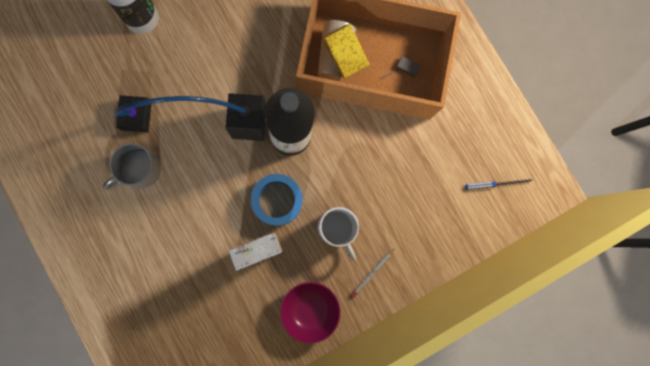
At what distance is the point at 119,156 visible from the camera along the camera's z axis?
3.813 ft

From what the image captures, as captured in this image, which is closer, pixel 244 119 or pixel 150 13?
pixel 244 119

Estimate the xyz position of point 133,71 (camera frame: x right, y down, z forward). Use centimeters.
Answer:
(-42.0, -24.4, 122.4)

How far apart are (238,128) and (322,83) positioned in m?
0.190

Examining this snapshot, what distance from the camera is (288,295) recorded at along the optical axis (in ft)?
3.817

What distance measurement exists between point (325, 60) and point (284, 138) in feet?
0.845

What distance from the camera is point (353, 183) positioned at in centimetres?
122.7

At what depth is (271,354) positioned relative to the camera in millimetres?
1181

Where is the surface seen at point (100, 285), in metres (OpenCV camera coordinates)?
(-0.473, 0.215, 1.176)

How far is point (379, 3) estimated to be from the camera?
45.92 inches

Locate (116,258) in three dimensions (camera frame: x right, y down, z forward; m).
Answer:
(-0.442, 0.159, 1.183)

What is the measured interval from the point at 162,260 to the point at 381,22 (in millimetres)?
704

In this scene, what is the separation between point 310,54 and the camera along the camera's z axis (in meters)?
1.247

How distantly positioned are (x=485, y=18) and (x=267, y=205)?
1185 millimetres

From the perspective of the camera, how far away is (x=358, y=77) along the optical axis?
124.7 centimetres

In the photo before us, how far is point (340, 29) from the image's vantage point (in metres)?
1.144

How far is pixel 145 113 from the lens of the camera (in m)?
1.178

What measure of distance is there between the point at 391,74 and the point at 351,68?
0.127 metres

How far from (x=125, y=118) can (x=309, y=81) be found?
0.395 m
